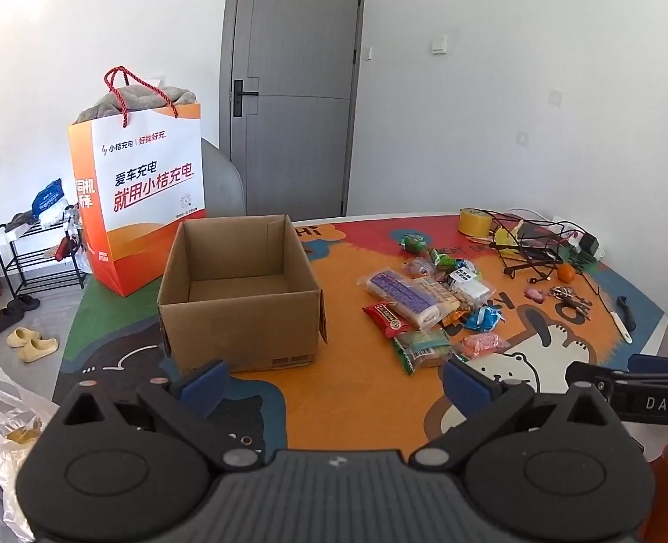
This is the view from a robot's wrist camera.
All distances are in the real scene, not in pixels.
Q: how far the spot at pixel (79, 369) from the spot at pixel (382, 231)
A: 61.5 cm.
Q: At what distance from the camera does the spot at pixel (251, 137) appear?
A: 185.1 cm.
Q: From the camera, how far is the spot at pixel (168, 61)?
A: 140.7 cm.
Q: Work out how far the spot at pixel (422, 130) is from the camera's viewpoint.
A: 142.1 cm.
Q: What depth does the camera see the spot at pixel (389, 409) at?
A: 30.3 cm.
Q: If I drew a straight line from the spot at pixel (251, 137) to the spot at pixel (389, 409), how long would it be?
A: 191.0 cm.
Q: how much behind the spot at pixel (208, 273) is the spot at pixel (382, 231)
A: 23.6 cm.
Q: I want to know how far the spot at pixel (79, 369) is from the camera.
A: 29.2 cm.
